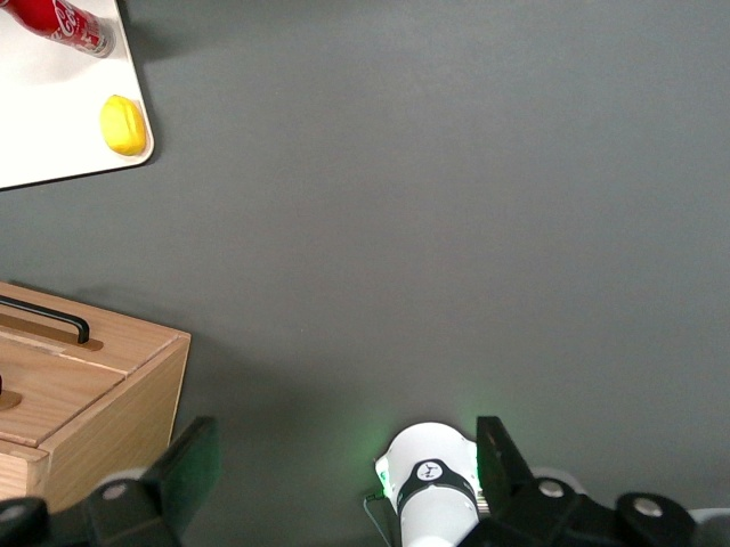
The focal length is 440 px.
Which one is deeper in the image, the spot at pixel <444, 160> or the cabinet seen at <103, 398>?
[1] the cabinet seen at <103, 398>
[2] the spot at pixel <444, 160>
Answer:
[2] the spot at pixel <444, 160>
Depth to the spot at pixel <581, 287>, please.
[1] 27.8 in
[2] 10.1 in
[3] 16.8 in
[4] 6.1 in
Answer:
[1] 27.8 in
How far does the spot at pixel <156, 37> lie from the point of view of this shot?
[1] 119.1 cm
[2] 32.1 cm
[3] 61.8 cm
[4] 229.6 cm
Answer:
[3] 61.8 cm
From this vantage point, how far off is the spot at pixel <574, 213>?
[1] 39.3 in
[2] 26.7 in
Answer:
[2] 26.7 in
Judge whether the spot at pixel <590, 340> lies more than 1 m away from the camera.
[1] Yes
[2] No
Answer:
[2] No
